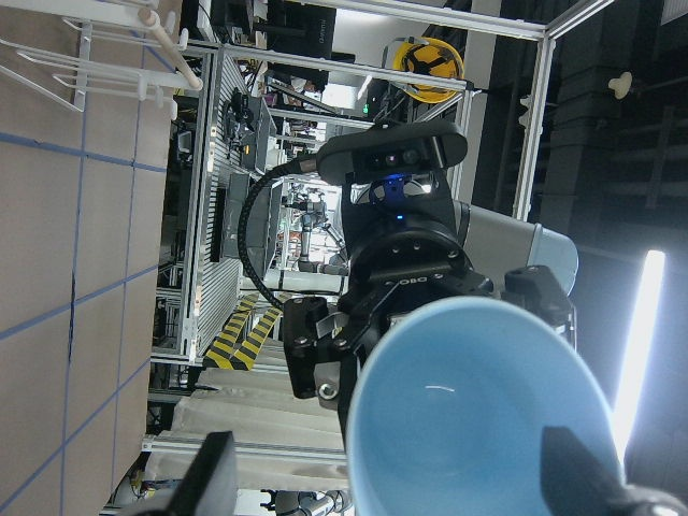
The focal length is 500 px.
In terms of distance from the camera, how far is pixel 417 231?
0.271 m

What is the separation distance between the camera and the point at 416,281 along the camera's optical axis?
26.5 centimetres

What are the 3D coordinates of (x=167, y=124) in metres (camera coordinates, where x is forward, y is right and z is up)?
(1.221, -0.451, 0.325)

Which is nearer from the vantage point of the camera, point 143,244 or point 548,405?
point 548,405

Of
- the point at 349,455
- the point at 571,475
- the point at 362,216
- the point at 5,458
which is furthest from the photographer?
the point at 5,458

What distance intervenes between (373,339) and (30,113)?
608 mm

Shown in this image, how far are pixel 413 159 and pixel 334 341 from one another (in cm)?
11.3

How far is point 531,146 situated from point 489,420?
4.102ft

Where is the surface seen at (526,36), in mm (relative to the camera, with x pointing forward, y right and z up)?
(1303, 451, 577)

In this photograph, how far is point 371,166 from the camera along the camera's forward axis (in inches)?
11.14

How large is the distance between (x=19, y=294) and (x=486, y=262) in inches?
23.15

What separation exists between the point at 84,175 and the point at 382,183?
0.679m

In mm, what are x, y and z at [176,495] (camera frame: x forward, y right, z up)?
(108, -38, -51)

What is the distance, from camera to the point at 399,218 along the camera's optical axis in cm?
28.6

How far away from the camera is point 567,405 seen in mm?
172

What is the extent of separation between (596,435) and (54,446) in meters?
0.863

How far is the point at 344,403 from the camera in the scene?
0.224 metres

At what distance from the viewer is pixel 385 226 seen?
284 mm

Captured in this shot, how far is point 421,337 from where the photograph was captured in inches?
7.26

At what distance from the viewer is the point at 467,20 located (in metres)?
1.297

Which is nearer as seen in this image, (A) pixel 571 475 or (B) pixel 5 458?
(A) pixel 571 475

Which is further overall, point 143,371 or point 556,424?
point 143,371

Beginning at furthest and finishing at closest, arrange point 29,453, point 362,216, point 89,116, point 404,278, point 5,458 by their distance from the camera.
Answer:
1. point 89,116
2. point 29,453
3. point 5,458
4. point 362,216
5. point 404,278
